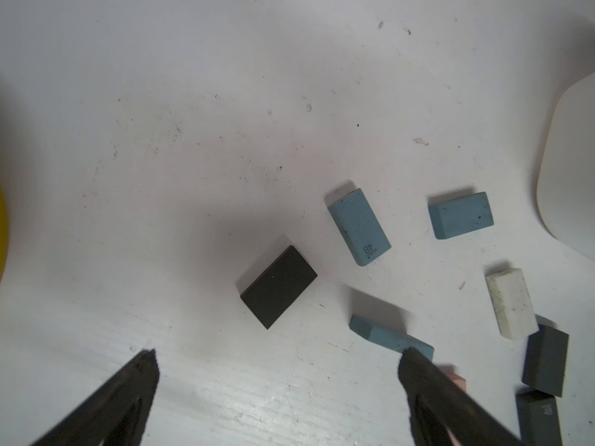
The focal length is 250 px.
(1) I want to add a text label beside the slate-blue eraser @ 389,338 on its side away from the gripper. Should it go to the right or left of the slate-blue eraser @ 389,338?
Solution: Right.
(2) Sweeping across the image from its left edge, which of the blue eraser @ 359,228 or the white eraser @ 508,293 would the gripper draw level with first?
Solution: The blue eraser.
